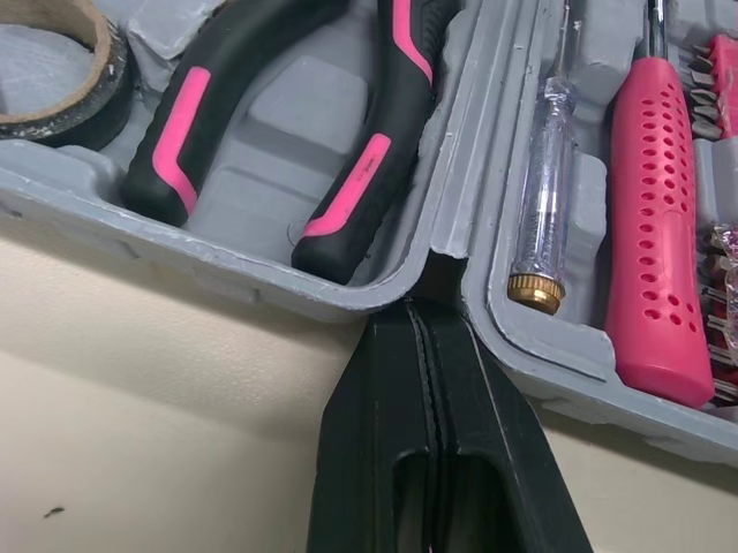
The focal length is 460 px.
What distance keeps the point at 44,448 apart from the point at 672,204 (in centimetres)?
13.4

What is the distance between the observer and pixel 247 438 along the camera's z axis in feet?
0.278

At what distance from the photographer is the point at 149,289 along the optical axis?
8.7cm

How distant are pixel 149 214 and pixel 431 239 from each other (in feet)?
0.168

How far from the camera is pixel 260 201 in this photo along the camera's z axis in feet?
0.320

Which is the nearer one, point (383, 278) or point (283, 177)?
point (383, 278)

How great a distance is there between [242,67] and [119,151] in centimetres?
3.1

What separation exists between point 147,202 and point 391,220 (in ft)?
0.148

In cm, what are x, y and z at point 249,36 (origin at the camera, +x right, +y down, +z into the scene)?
(-2.6, -5.1, 9.4)

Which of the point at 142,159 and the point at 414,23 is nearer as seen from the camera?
the point at 142,159

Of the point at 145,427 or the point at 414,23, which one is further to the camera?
the point at 414,23

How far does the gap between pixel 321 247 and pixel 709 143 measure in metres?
0.112

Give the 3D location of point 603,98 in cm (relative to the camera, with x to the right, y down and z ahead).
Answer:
(6.3, -5.0, 12.4)

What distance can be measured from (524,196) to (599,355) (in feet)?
0.116

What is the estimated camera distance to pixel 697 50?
141mm

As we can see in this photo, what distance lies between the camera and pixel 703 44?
0.143 metres

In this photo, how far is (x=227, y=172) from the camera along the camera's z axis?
3.87 inches

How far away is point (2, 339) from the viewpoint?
8.2 centimetres

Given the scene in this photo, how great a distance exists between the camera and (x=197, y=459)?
3.21 inches

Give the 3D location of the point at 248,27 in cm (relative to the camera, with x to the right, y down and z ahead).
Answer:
(-2.6, -5.3, 9.4)

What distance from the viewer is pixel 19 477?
0.243 ft
